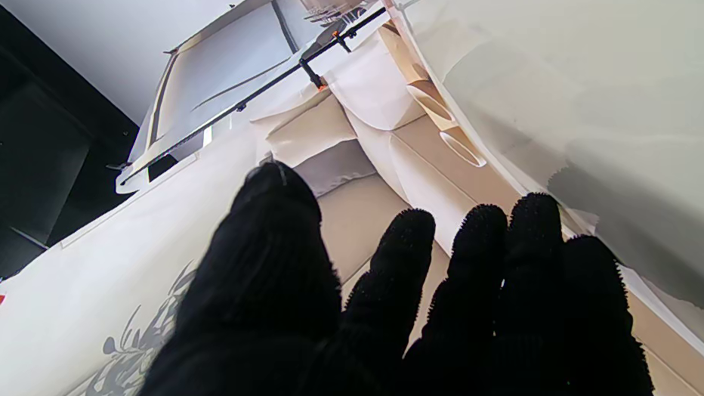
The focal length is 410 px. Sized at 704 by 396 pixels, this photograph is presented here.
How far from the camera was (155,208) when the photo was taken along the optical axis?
0.999 m

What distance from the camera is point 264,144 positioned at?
3.106 feet

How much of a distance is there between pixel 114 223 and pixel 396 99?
2.503 ft

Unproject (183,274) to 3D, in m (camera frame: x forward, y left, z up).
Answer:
(0.775, 0.295, -0.135)

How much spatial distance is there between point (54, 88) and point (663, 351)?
3.848 meters

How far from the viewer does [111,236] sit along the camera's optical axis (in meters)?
1.012

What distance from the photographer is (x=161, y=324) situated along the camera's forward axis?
714 millimetres

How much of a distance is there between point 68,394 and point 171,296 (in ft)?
0.674

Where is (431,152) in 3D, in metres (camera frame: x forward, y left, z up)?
(0.600, -0.120, 0.068)

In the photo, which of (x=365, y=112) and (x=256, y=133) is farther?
(x=256, y=133)

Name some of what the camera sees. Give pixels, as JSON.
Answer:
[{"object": "pale lid", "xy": [666, 95]}]

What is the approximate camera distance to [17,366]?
2.798 ft

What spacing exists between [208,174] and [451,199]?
639 millimetres

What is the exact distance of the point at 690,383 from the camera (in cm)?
30.7

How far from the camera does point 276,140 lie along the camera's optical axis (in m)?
0.929

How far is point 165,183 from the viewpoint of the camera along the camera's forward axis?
41.61 inches
